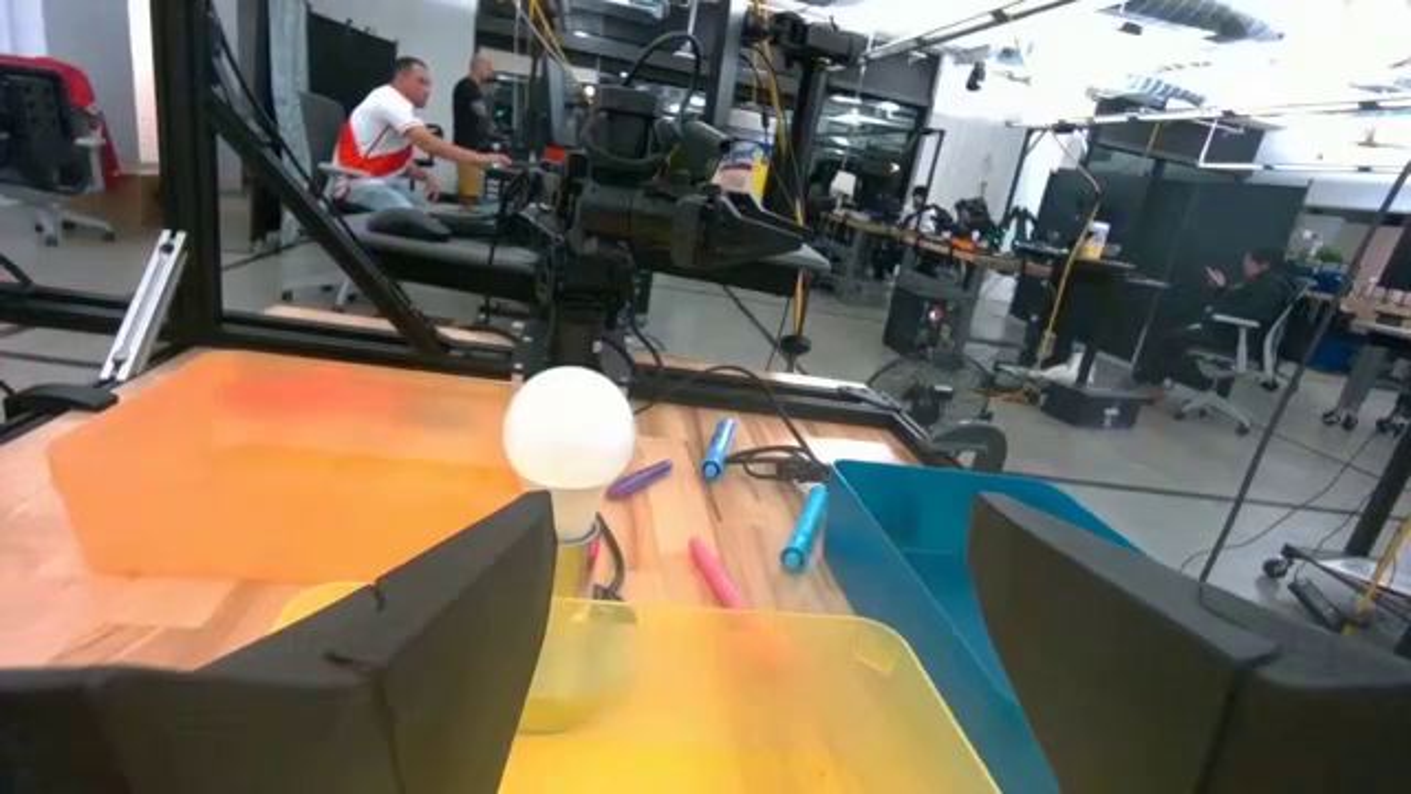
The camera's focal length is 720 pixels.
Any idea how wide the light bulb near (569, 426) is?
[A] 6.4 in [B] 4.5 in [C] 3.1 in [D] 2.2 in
[D]
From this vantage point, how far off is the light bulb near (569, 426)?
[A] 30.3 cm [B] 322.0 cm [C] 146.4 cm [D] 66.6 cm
[A]
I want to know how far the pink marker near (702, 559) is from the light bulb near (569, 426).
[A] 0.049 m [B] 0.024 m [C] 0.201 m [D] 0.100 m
[C]
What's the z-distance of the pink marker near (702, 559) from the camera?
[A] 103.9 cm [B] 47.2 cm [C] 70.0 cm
[B]
